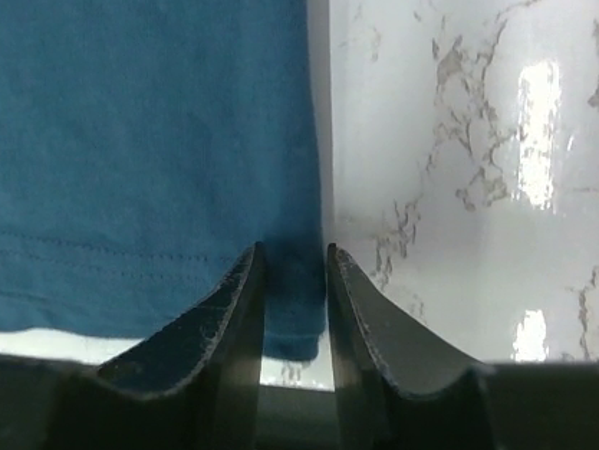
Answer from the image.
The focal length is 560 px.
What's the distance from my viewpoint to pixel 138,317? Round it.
17 centimeters
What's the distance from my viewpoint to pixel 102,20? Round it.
15 centimeters
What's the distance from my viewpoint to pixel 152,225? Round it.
16 centimeters
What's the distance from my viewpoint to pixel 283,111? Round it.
14 centimeters
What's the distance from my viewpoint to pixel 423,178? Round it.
14 centimeters
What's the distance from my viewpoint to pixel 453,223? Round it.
14 centimeters
